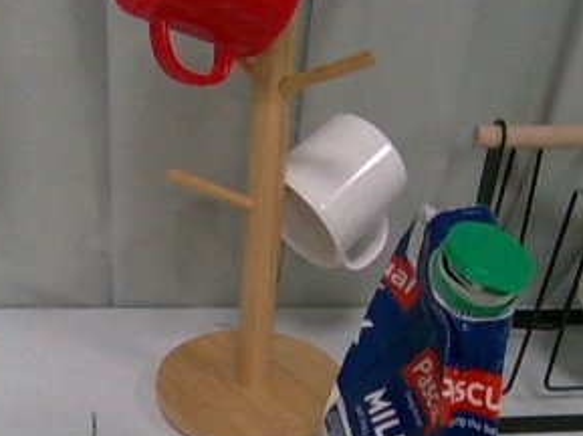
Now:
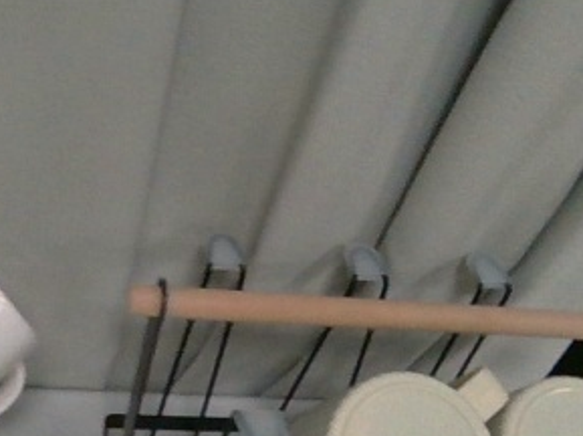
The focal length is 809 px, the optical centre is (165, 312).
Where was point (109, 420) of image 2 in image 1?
hidden
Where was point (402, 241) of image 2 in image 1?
out of view
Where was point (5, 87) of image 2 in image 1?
[377, 1]
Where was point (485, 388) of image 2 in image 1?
out of view
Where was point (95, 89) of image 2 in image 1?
out of view
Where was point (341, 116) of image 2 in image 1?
out of view
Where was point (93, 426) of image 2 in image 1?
hidden
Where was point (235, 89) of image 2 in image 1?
out of view
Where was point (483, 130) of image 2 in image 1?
out of view
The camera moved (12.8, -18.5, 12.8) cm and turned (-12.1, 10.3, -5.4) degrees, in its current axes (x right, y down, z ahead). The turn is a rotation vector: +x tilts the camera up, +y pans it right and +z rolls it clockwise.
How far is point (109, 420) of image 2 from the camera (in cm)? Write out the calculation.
In image 1: hidden, so can't triangulate
Depth by eye ≈ 50.1 cm
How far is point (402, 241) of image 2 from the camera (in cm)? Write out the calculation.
In image 1: out of view, so can't triangulate
Depth by eye ≈ 42.4 cm
